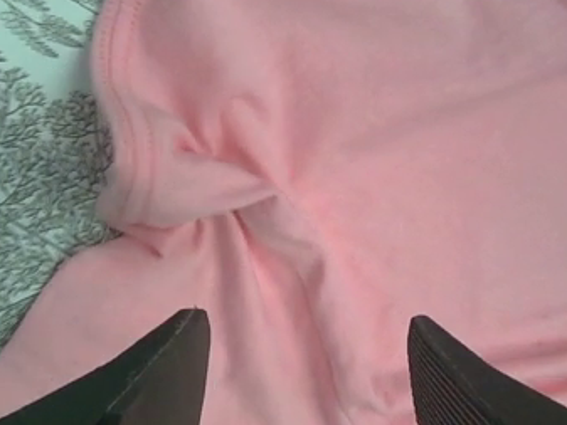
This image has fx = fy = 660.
Operator: how far is it the pink t-shirt near column 542, row 143 to the point at column 54, row 143
Robot: 7.9 inches
